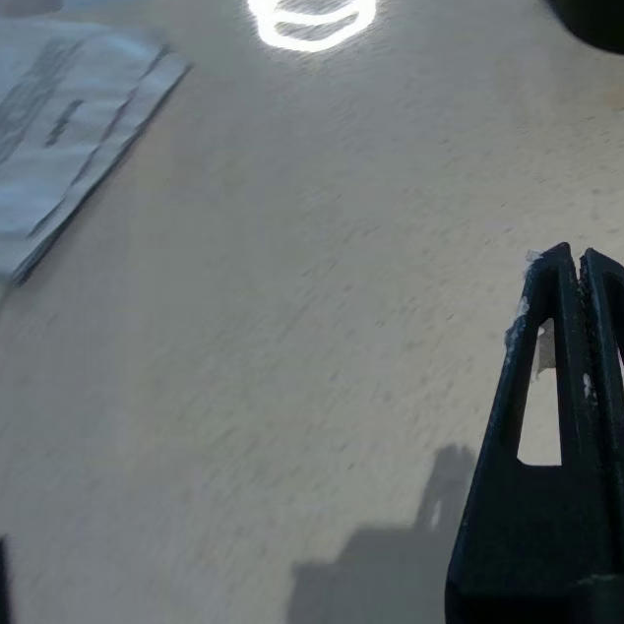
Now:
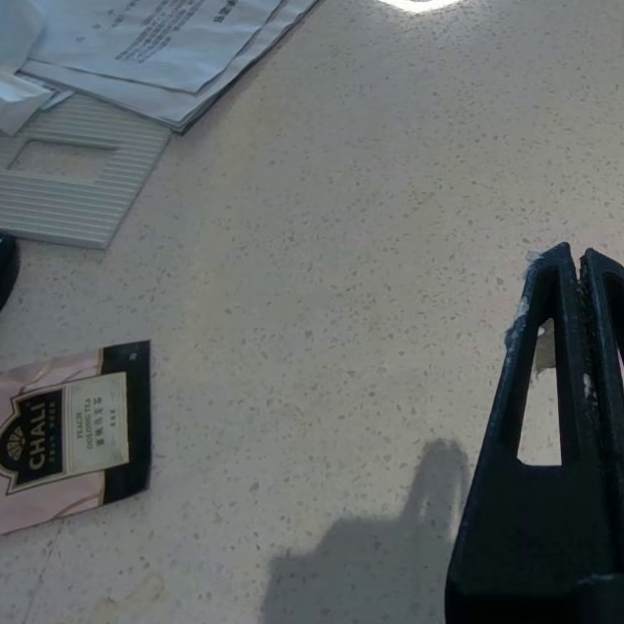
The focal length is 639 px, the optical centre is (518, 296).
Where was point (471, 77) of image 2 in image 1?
[333, 167]
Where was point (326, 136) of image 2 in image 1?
[183, 260]
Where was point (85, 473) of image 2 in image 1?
out of view
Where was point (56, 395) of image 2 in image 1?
out of view
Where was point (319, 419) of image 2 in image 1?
[208, 597]
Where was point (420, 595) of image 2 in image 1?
out of view
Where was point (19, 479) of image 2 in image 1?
out of view
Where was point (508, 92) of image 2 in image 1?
[374, 178]
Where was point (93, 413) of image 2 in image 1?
out of view
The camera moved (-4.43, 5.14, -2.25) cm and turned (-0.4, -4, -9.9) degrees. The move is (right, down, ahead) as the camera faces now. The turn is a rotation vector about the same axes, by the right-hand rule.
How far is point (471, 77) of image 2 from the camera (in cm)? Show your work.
In image 1: (333, 167)
Lens distortion: small
Without the rotation = (333, 167) rotated by (0.4, 4, 9.9) degrees = (405, 139)
Disparity in x = 405 - 471 = -66 px
Pixels from centre = 405 - 518 = -113 px
Depth = (focal length * move right - pixels from centre * move ahead) / disparity = (639 * (-4.43) - (-113) * (-2.25)) / (-66) = (-2830.77 - 254.25) / (-66) = -3085.02 / (-66) = 46.7 cm
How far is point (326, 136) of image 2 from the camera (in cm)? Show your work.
In image 1: (183, 260)
Lens distortion: small
Without the rotation = (183, 260) rotated by (0.4, 4, 9.9) degrees = (249, 205)
Disparity in x = 249 - 326 = -77 px
Pixels from centre = 249 - 518 = -269 px
Depth = (focal length * move right - pixels from centre * move ahead) / disparity = (639 * (-4.43) - (-269) * (-2.25)) / (-77) = (-2830.77 - 605.25) / (-77) = -3436.02 / (-77) = 44.6 cm
